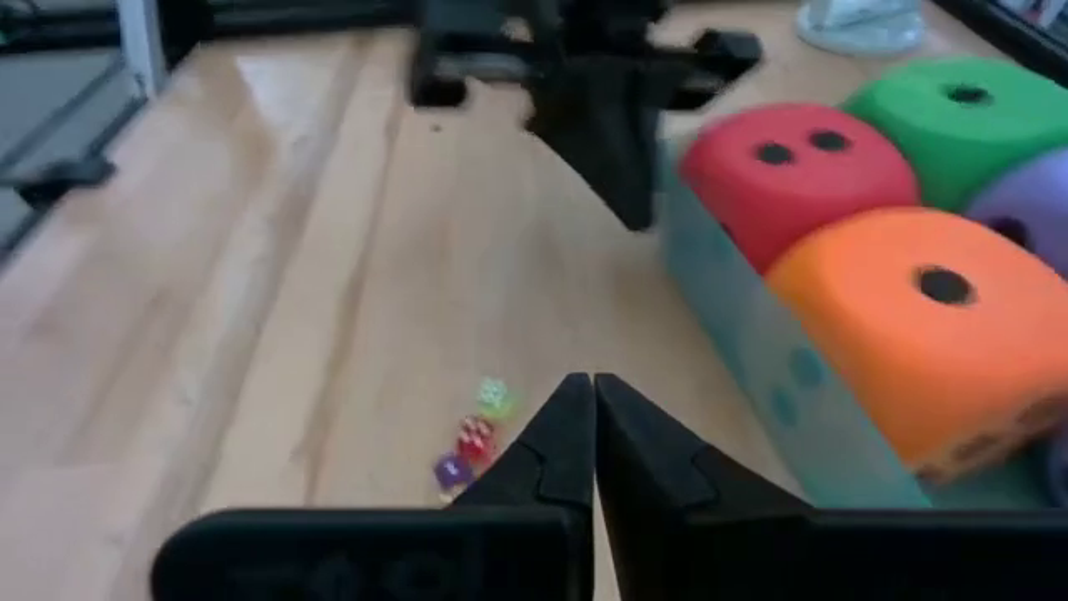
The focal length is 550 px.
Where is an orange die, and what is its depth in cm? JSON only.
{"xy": [928, 306], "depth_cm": 17.4}
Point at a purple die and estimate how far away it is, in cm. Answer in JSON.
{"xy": [1022, 206], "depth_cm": 20.5}
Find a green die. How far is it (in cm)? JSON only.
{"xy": [970, 114], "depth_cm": 24.0}
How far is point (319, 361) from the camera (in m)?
0.27
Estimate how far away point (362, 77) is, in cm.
46.5
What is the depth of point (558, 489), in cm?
6.3
